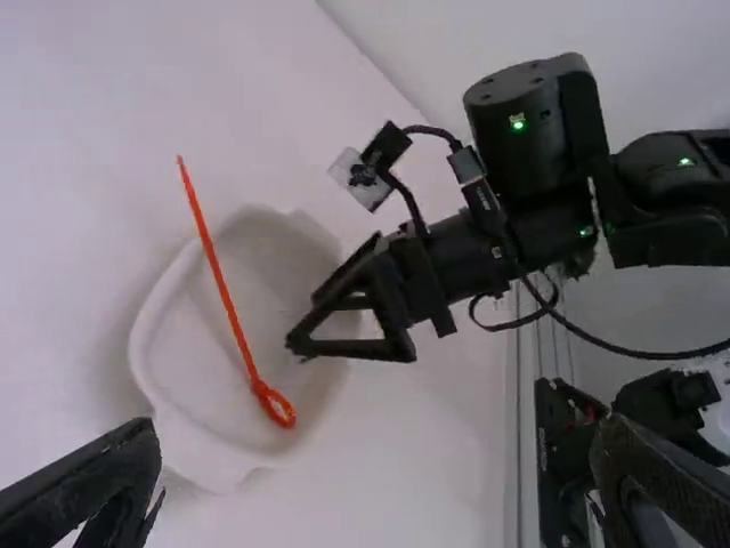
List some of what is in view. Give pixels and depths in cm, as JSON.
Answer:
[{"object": "shallow white dish", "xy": [154, 331], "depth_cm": 28.5}]

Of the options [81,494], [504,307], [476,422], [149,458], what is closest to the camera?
[81,494]

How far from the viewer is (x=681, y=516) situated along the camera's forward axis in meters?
0.068

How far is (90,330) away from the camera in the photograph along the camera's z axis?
271 mm

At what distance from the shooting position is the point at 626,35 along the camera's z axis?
0.693 meters

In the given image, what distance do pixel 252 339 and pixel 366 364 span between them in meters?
0.118

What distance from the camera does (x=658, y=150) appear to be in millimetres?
263

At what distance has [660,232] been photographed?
24.2cm

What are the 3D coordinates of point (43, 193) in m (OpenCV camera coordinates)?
(-0.220, -0.056, 0.293)

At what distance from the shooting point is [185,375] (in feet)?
0.972

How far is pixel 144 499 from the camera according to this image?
8.8cm

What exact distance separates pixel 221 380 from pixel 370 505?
15.2 centimetres

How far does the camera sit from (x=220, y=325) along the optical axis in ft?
1.089

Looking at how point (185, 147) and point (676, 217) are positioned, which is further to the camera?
point (185, 147)

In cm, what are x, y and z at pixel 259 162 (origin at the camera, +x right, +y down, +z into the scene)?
(-11.8, -11.8, 45.6)

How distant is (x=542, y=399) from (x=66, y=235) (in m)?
0.497

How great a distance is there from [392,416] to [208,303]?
193 millimetres

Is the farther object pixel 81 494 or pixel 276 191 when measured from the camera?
pixel 276 191
